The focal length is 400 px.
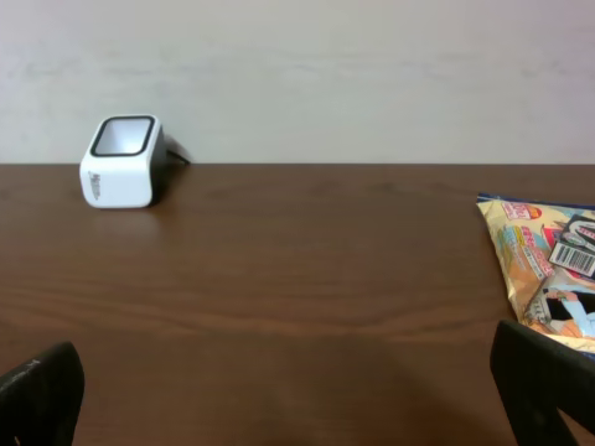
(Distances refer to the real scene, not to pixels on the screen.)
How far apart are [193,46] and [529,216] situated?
454 millimetres

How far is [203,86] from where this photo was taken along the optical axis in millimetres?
560

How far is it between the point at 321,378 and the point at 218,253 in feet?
0.597

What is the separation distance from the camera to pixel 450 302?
1.170ft

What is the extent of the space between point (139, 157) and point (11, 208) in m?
0.192

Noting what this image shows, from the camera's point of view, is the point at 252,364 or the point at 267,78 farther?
the point at 267,78

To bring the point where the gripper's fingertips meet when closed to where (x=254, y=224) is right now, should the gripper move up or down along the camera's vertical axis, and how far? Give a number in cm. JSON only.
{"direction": "up", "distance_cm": 3.2}

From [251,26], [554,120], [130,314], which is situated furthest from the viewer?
[554,120]

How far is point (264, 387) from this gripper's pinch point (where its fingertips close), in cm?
20.5

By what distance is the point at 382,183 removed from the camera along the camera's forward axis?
55.7cm

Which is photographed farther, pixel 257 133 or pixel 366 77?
pixel 257 133

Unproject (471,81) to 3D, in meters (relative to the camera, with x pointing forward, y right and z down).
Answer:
(0.542, 0.229, -0.188)

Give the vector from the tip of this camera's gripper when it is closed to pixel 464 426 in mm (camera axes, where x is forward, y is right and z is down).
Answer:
(164, 110, 94)

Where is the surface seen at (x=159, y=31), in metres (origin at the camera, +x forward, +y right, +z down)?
(0.527, -0.186, -0.257)

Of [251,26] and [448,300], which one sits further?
[251,26]

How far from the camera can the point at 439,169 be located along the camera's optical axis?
595mm

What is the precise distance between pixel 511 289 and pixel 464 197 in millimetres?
190

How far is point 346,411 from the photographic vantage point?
0.266 metres

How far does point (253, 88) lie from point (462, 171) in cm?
32.0

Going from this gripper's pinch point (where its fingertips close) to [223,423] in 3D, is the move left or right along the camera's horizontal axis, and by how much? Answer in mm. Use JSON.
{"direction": "left", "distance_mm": 43}

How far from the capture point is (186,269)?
15.58 inches

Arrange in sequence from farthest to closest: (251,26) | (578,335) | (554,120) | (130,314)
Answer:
(554,120) > (251,26) > (130,314) > (578,335)

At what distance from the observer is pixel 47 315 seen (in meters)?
0.340

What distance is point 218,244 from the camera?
432 millimetres

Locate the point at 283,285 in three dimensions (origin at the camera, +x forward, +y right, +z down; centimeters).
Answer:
(37.6, -1.4, 5.8)

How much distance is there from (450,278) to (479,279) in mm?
26

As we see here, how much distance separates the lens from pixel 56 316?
339 mm
